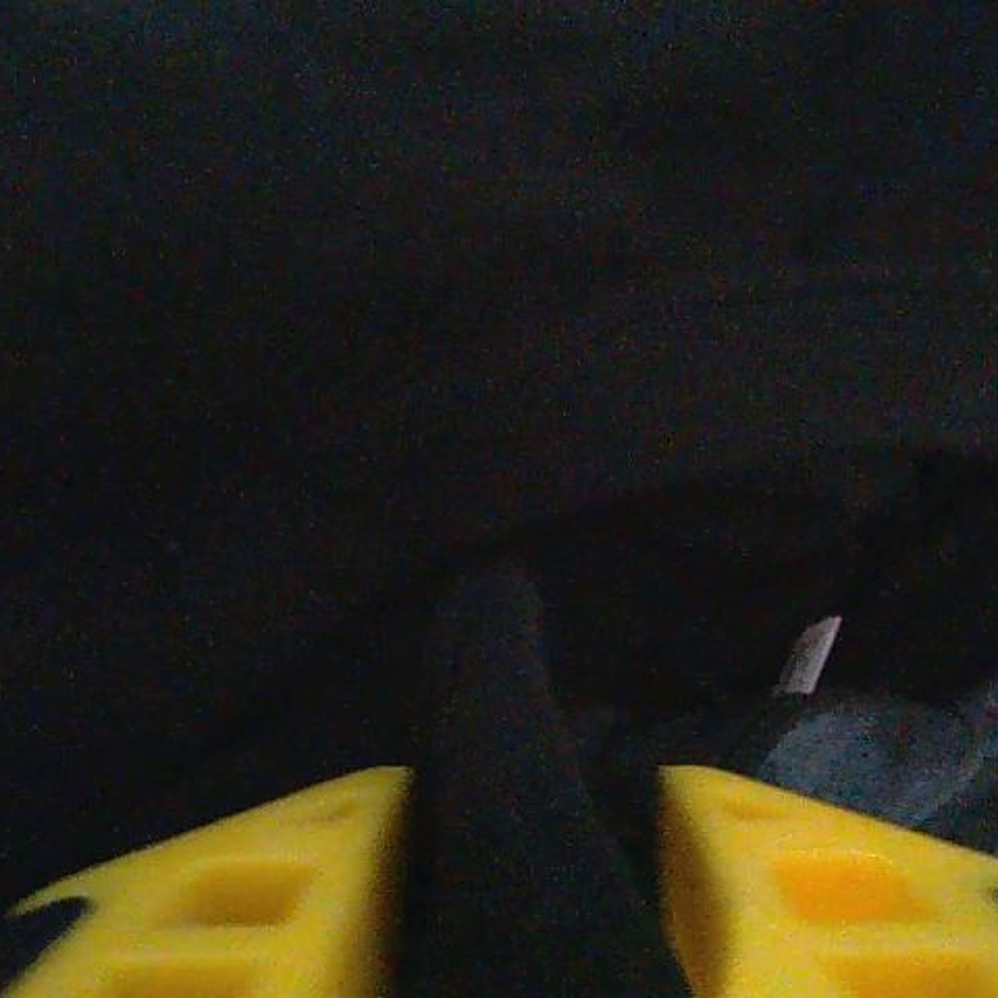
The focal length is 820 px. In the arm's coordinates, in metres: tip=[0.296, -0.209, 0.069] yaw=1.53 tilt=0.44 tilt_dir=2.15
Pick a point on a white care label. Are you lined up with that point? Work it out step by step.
White care label: pixel (813, 649)
Where the gripper would land: (438, 669)
Offset right in the picture ≈ 0.075 m
Offset up in the picture ≈ -0.008 m (measured in the arm's xy plane; from this camera angle, the point appears above the landing spot)
Picture right, in the arm's axes = (cos(yaw), sin(yaw)) = (cos(1.53), sin(1.53)) = (0.041, 0.999)
Picture up, in the arm's axes = (-sin(yaw), cos(yaw)) = (-0.999, 0.041)
Move = offset right * picture right + offset up * picture up = 0.075 * (0.041, 0.999) + (-0.008) * (-0.999, 0.041) = (0.011, 0.075) m
New position = tip + move = (0.296, -0.209) + (0.011, 0.075) = (0.307, -0.134) m
Distance to move = sqrt(0.011^2 + 0.075^2) = 0.076 m
Lined up (within 0.02 m)? 0.076 >= 0.02, so no
